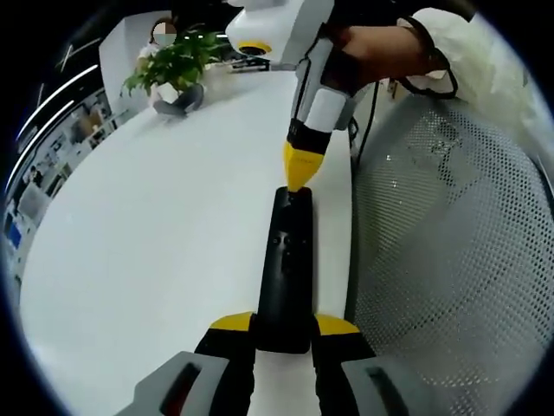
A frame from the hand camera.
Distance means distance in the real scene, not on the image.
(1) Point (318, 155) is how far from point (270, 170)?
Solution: about 10.6 cm
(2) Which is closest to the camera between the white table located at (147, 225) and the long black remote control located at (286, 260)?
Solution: the long black remote control
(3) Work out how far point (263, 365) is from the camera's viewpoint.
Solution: about 10.1 cm
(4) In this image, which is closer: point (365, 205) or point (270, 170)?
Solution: point (365, 205)
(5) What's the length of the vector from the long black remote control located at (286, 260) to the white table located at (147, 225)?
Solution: about 17.8 cm
